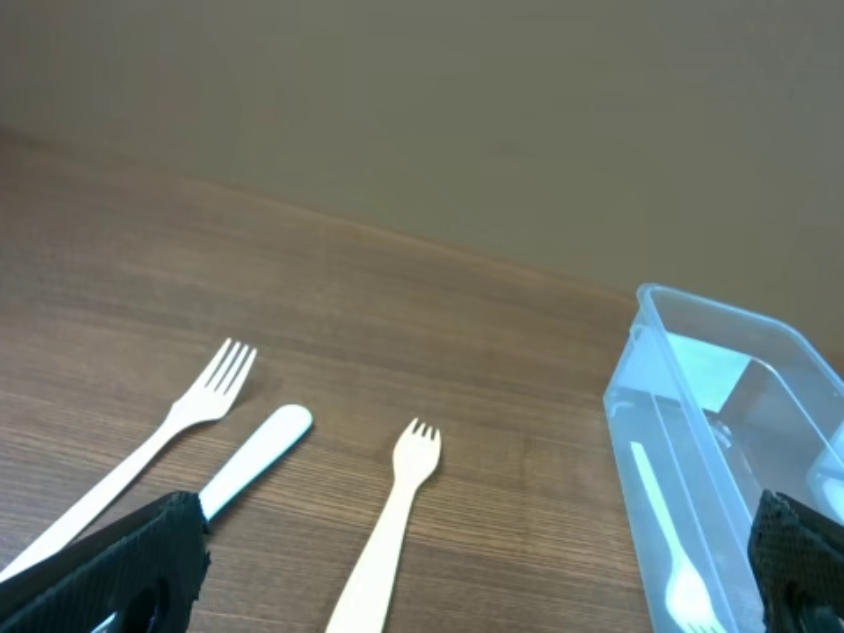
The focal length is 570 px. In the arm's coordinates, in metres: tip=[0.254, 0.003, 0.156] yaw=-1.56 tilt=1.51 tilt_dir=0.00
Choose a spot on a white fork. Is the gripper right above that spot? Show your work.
White fork: pixel (204, 403)
Spot straight below the gripper: below the picture
Error right in the picture ≈ -0.116 m
Error up in the picture ≈ 0.193 m
Picture right, in the arm's axes = (cos(yaw), sin(yaw)) = (cos(-1.56), sin(-1.56)) = (0.011, -1.000)
Picture up, in the arm's axes = (-sin(yaw), cos(yaw)) = (1.000, 0.011)
Move = error right * picture right + error up * picture up = -0.116 * (0.011, -1.000) + 0.193 * (1.000, 0.011) = (0.192, 0.118) m
Goal = tip + move = (0.254, 0.003) + (0.192, 0.118) = (0.446, 0.121) m
Length of the move = sqrt(0.192^2 + 0.118^2) = 0.225 m
Lined up (within 0.02 m)? 0.225 >= 0.02, so no
